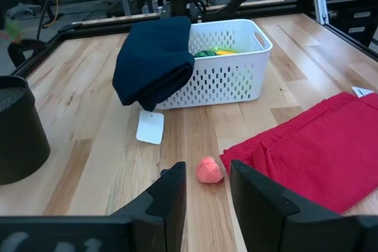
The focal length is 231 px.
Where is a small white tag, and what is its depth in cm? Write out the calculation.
Position in the image: (149, 128)
Edges: (137, 125), (163, 128)
Size in the image = √((163 - 137)² + (128 - 125)²) = 26 px
Real size ≈ 3.6 cm
Distance from the camera = focal length · real size / size in the image = 231 · 3.6 / 26 = 32.0 cm
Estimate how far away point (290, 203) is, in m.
0.064
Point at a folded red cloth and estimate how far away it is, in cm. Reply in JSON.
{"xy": [318, 152], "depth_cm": 26.7}
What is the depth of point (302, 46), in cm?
51.0
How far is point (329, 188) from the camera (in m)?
0.232
